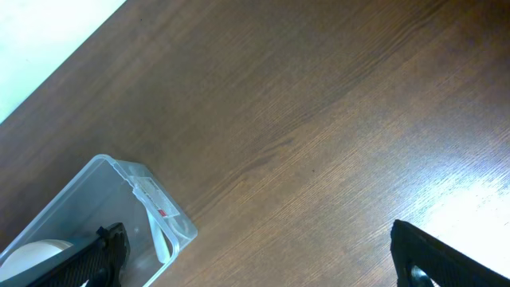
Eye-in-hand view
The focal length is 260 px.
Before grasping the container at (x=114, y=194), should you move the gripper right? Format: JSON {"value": false}
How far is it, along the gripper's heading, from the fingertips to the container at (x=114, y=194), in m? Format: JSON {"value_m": 0.308}
